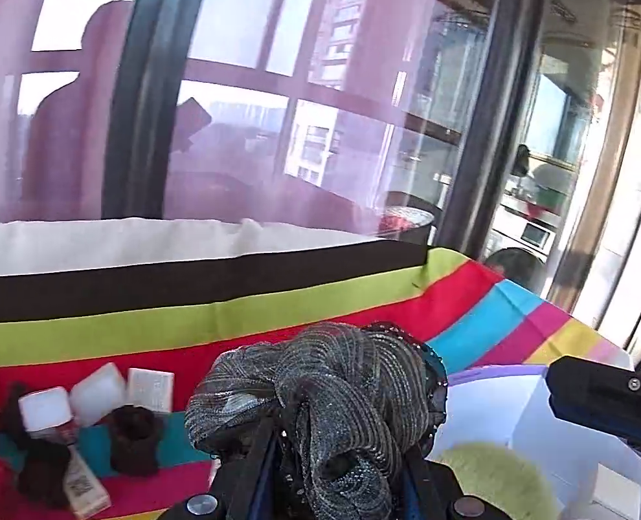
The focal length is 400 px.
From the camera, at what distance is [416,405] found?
103mm

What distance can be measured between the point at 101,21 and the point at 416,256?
49.6 centimetres

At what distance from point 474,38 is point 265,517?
77.4 centimetres

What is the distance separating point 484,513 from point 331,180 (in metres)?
0.577

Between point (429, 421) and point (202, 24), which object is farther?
point (202, 24)

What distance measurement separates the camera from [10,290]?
29.4 centimetres

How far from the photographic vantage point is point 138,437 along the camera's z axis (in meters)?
0.256

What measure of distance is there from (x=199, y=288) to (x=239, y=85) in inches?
10.64

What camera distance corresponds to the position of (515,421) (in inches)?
14.79

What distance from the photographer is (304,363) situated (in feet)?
0.351

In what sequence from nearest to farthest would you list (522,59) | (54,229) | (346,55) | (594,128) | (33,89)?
(54,229), (33,89), (346,55), (522,59), (594,128)

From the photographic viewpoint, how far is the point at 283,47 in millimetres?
481

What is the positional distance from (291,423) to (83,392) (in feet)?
0.841

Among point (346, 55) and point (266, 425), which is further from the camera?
point (346, 55)

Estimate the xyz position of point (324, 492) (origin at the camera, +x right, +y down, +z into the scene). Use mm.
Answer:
(1, 55, 84)

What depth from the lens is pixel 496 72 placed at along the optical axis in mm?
606

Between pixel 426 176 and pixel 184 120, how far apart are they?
44.2 cm

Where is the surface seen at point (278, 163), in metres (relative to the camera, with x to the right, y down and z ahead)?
(-0.060, -0.137, 0.554)

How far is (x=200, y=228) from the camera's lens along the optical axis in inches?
15.22

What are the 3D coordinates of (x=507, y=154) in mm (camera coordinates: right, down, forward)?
(347, -212, 681)

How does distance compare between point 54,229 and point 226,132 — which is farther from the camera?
point 226,132

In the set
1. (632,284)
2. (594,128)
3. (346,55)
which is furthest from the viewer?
(632,284)

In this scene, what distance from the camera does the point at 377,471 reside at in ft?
0.284
